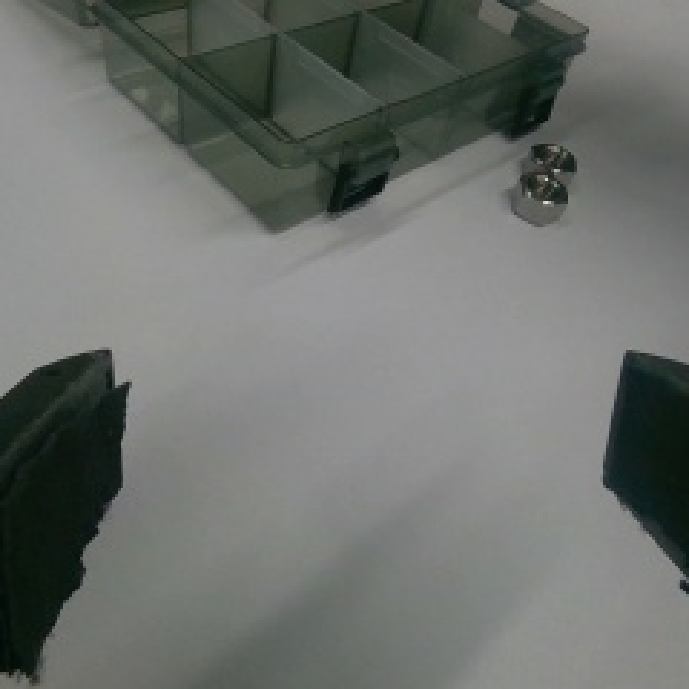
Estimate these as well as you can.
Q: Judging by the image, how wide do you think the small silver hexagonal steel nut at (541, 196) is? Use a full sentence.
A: The span of the small silver hexagonal steel nut at (541, 196) from edge to edge is 2 centimeters.
